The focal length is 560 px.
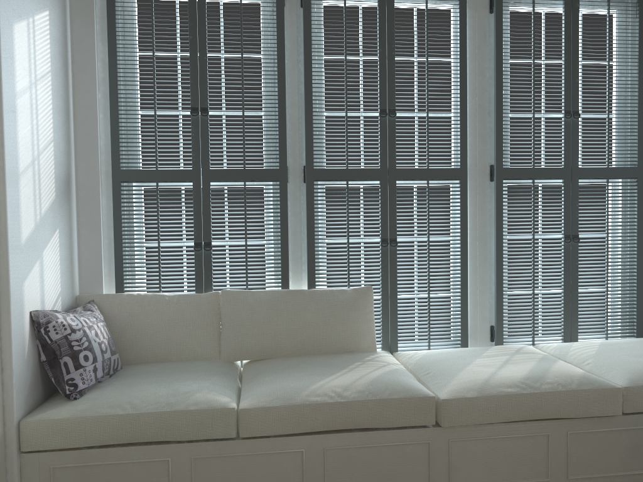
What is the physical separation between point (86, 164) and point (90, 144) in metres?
0.10

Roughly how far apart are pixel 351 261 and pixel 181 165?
100cm

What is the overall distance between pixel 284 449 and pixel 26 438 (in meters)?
0.93

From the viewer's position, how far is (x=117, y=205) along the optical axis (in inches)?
108

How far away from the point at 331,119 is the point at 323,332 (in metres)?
1.08

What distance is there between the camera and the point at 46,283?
2317mm

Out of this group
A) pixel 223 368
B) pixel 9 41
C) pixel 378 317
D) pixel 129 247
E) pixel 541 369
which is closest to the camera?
pixel 9 41

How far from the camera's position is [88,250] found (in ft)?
9.05

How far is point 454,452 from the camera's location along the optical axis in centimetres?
222

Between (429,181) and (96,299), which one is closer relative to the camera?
(96,299)

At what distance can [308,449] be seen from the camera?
215cm

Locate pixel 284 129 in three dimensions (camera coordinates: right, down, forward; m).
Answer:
(-0.19, -0.57, 2.83)

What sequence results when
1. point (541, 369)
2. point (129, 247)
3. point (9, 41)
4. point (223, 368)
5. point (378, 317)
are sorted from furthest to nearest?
point (378, 317) > point (129, 247) > point (223, 368) > point (541, 369) > point (9, 41)

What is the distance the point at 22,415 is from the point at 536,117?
2.77 meters

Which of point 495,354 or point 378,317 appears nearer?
point 495,354

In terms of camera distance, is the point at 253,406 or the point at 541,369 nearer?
the point at 253,406

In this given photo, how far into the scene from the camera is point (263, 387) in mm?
2285

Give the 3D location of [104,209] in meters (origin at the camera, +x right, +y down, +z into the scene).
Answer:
(-1.09, -0.16, 2.79)

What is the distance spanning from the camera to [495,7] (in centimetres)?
294

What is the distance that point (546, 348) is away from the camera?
9.66 ft

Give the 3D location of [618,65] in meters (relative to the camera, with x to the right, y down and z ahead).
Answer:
(1.62, -0.96, 3.04)

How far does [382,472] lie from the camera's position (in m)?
2.19

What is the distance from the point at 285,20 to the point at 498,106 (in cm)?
121
